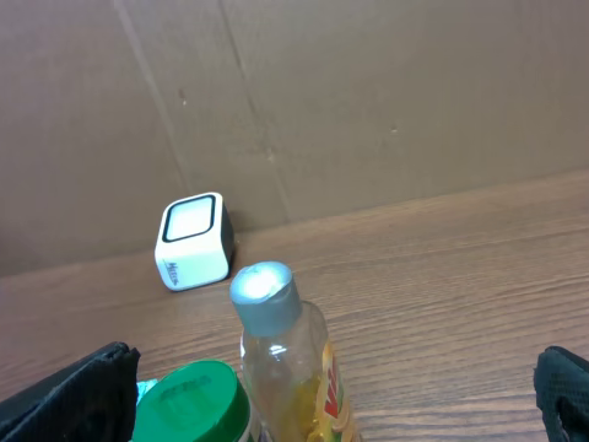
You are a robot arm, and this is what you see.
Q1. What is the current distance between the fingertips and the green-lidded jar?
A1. 18.2 cm

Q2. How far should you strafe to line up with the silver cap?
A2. left by 3.8 cm

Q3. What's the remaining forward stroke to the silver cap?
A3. 8.0 cm

